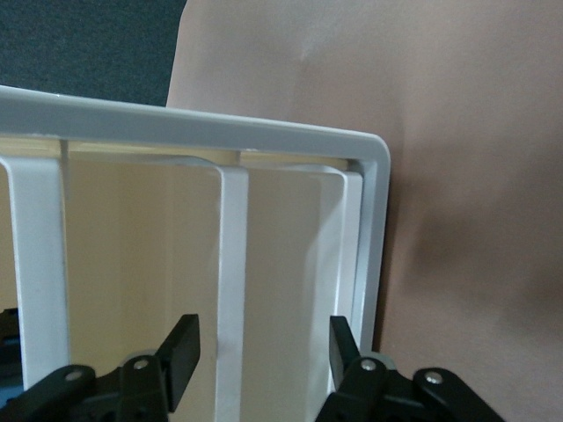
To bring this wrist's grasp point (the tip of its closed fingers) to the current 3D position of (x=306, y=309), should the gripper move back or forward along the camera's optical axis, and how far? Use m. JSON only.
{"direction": "forward", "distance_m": 0.021}

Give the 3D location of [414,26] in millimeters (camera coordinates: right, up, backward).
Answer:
(68, 98, -177)

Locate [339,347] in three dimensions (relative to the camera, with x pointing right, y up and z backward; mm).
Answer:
(21, -51, -130)

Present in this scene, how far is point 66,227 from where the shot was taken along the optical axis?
114mm

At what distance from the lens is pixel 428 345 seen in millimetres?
168

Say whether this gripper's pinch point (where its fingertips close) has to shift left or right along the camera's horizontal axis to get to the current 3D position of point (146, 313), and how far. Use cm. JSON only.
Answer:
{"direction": "left", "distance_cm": 4.9}

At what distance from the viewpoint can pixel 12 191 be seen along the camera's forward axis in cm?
9.8

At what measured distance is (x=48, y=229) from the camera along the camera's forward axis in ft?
0.34

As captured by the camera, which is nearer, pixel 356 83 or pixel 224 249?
pixel 224 249

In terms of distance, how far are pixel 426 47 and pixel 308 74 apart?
0.10 m

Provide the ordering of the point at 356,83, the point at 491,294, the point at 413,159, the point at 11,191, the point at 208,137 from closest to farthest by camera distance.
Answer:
the point at 11,191 < the point at 208,137 < the point at 491,294 < the point at 413,159 < the point at 356,83

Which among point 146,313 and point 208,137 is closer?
point 208,137

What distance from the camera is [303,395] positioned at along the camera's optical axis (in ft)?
0.63

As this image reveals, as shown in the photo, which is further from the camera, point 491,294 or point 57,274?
point 491,294

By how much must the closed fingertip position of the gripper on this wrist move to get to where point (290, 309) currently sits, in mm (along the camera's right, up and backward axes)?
(14, 12, -16)

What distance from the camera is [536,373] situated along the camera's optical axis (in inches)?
5.16

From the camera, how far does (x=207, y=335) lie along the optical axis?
150 mm

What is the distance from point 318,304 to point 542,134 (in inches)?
5.00

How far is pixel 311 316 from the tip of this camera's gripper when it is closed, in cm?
3.4

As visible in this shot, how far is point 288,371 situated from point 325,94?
0.18 metres

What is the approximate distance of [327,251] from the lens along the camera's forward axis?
18.3cm

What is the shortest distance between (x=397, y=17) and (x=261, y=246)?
0.477 feet

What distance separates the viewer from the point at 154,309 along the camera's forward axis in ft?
0.49

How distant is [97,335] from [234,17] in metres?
0.34

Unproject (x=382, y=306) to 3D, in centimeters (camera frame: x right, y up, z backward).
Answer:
(5.6, -5.2, -19.3)

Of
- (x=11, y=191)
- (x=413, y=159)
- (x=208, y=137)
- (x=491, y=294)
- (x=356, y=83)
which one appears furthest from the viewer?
(x=356, y=83)
